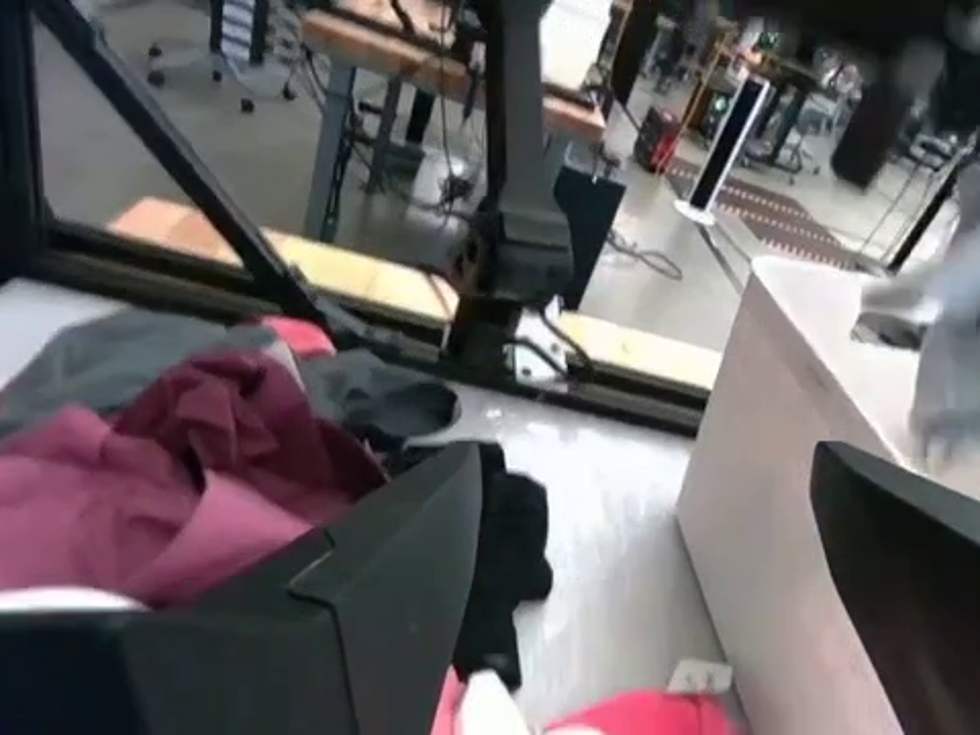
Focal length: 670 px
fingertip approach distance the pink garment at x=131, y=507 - 14 centimeters.
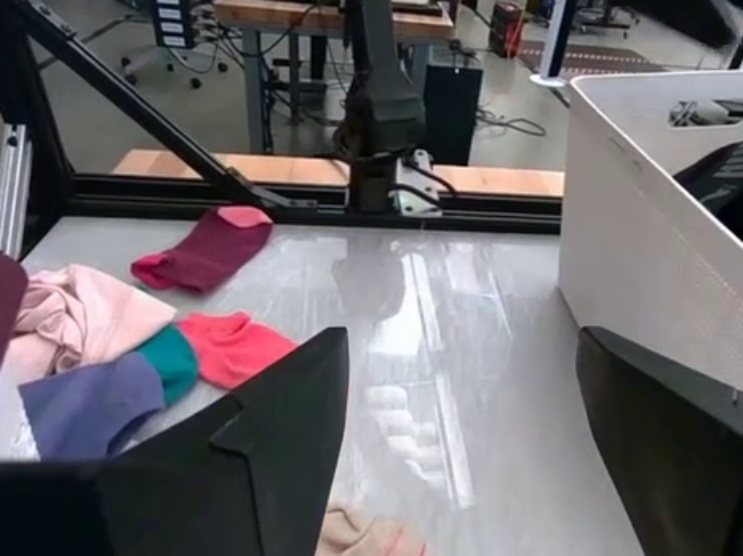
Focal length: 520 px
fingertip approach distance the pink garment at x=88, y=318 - 27 centimeters.
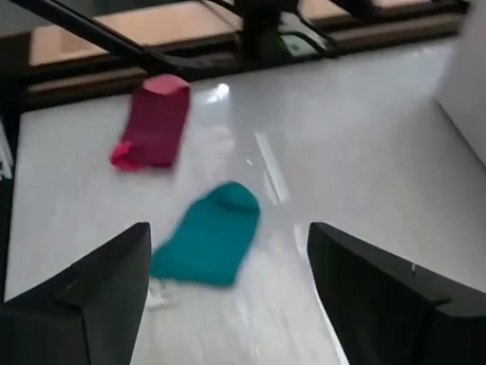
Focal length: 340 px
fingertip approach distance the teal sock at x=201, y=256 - 21 centimeters.
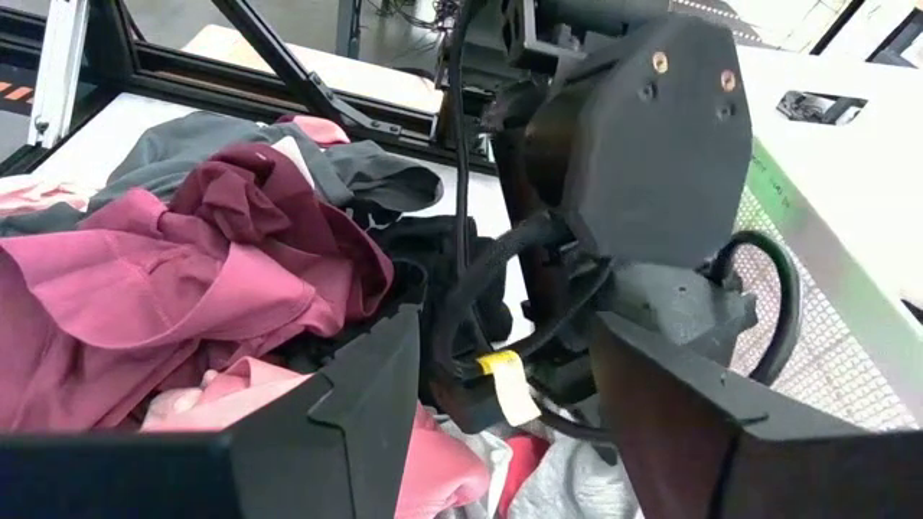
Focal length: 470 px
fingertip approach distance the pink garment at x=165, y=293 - 12 centimeters.
